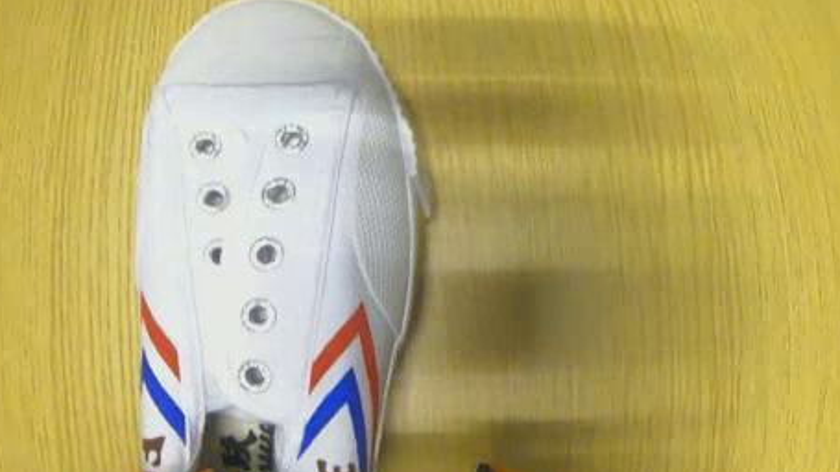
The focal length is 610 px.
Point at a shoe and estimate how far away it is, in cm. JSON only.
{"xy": [283, 187], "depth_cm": 15.8}
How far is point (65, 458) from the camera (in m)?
0.214
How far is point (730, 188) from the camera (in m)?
0.196
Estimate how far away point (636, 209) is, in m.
0.200
